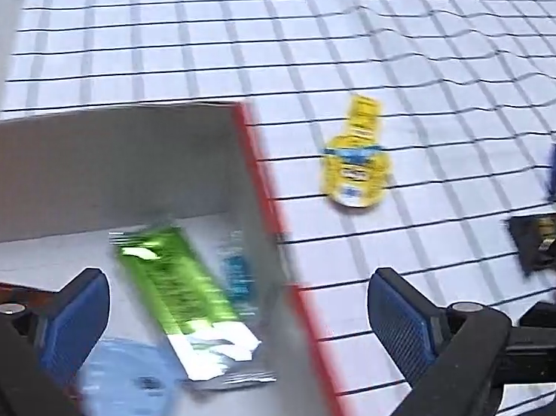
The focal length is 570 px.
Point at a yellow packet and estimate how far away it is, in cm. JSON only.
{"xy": [353, 163], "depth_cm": 42.4}
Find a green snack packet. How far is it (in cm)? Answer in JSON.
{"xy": [180, 296], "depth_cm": 32.5}
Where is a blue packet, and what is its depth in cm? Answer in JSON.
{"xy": [123, 382], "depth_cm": 29.0}
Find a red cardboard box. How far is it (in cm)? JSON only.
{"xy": [208, 176], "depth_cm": 36.0}
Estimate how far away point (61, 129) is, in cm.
30.9
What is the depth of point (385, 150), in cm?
45.0
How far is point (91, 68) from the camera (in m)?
0.495
